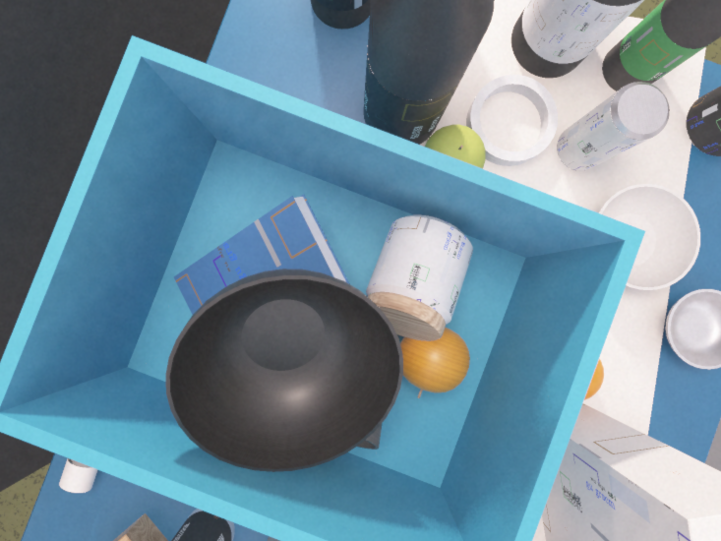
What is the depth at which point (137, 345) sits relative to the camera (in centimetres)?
58.9

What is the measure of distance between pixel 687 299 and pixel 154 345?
598 mm

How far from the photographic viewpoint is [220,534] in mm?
543

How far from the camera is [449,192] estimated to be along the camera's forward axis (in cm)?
43.7

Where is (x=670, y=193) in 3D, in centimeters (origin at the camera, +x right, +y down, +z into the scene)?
(33.2, -8.3, 56.8)

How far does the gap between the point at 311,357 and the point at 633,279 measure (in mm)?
368

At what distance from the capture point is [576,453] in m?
0.463

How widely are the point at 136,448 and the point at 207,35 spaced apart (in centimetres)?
72.9

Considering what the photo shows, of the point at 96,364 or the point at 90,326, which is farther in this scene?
the point at 96,364

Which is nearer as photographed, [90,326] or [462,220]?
[90,326]

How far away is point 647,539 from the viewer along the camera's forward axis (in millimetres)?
359

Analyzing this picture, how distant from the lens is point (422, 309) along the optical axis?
47.1 centimetres

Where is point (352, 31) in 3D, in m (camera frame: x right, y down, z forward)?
(-0.009, -0.276, 0.609)

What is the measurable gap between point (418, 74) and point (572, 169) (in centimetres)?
28.9

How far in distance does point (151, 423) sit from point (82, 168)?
0.734 ft

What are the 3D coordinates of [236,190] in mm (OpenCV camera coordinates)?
(-141, -91, 597)

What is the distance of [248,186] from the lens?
0.597 meters

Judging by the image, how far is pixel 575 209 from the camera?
1.256ft

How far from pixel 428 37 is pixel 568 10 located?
20.9cm

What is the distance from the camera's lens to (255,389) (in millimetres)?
473
